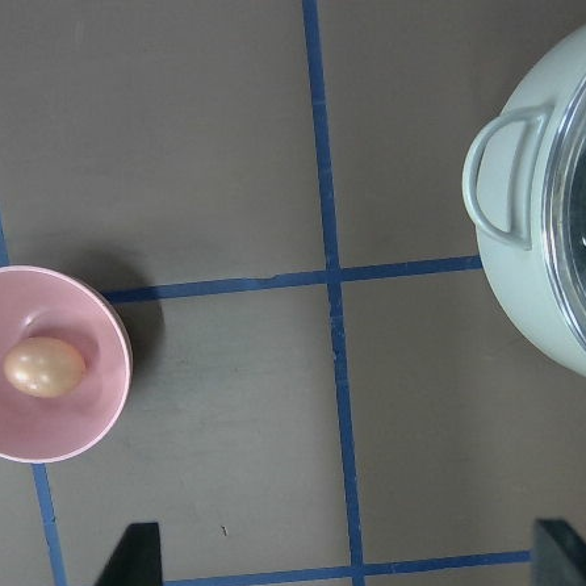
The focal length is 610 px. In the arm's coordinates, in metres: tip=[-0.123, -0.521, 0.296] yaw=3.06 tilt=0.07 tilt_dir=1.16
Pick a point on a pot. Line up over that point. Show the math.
Pot: pixel (564, 204)
Where the gripper would land: (320, 328)
Error right in the picture ≈ 0.122 m
Error up in the picture ≈ 0.087 m
Picture right, in the arm's axes = (cos(yaw), sin(yaw)) = (cos(3.06), sin(3.06)) = (-0.997, 0.082)
Picture up, in the arm's axes = (-sin(yaw), cos(yaw)) = (-0.082, -0.997)
Move = error right × picture right + error up × picture up = 0.122 × (-0.997, 0.082) + 0.087 × (-0.082, -0.997) = (-0.129, -0.077) m
Goal = tip + move = (-0.123, -0.521) + (-0.129, -0.077) = (-0.252, -0.598) m
Length of the move = √((-0.129)² + (-0.077)²) = 0.150 m
Lined up before the move (within 0.02 m)? 0.150 ≥ 0.02, so no
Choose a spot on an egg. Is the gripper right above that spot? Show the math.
Egg: pixel (42, 367)
Where the gripper would land: (320, 328)
Error right in the picture ≈ -0.194 m
Error up in the picture ≈ -0.020 m
Picture right, in the arm's axes = (cos(yaw), sin(yaw)) = (cos(3.06), sin(3.06)) = (-0.997, 0.082)
Picture up, in the arm's axes = (-sin(yaw), cos(yaw)) = (-0.082, -0.997)
Move = error right × picture right + error up × picture up = -0.194 × (-0.997, 0.082) + (-0.020) × (-0.082, -0.997) = (0.195, 0.004) m
Goal = tip + move = (-0.123, -0.521) + (0.195, 0.004) = (0.072, -0.517) m
Length of the move = √(0.195² + 0.004²) = 0.195 m
Lined up (within 0.02 m)? 0.195 ≥ 0.02, so no
